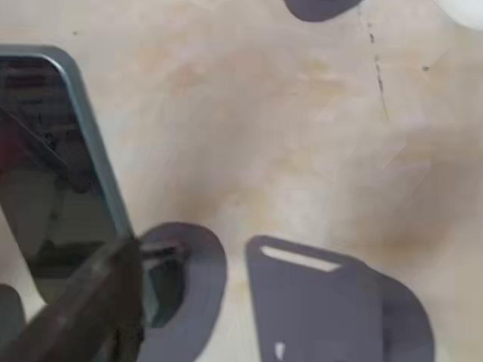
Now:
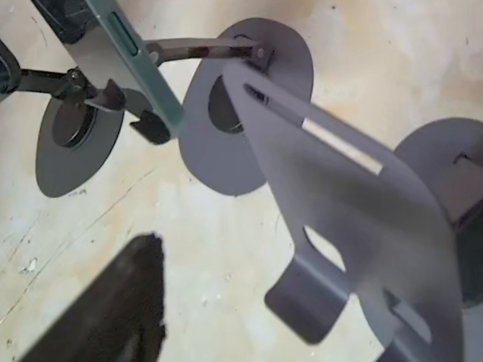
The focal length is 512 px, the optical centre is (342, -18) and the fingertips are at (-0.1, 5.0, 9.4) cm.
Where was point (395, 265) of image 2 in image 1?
[350, 341]
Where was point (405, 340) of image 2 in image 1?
out of view
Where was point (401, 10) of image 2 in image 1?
[289, 198]
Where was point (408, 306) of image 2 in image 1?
out of view
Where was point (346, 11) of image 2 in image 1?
[248, 205]
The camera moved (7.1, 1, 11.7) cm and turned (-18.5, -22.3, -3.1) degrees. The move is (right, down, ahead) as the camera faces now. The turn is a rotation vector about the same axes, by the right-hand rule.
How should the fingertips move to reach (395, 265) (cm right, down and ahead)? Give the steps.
In image 1: (350, 341)
Lens distortion: small
Corrected for the turn = (350, 341) rotated by (18.5, 22.3, 3.1) degrees = (530, 154)
Disparity in x = 530 - 395 = 135 px
Pixels from centre = 530 - 342 = 188 px
Depth = (focal length * move right - pixels from centre * move ahead) / disparity = (512 * 7.1 - 188 * 11.7) / 135 = (3635.2 - 2199.6) / 135 = 1435.6 / 135 = 10.6 cm
Right of the camera ≈ 1.1 cm
Down from the camera ≈ 5.5 cm
From the fingertips = (right, down, depth) - fingertips = (1.1, 5.5, 10.6) - (-0.1, 5.0, 9.4) = (1.2, 0.5, 1.2) cm
Is that point where the fingertips would close? maybe
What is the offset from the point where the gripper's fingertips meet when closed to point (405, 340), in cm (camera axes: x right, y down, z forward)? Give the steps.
In image 1: out of view, so can't triangulate
Depth ≈ 12.8 cm
Right of the camera ≈ 1.6 cm
Down from the camera ≈ 8.4 cm
From the fingertips = (right, down, depth) - fingertips = (1.6, 8.4, 12.8) - (-0.1, 5.0, 9.4) = (1.7, 3.4, 3.4) cm
Is that point where the fingertips would close? no
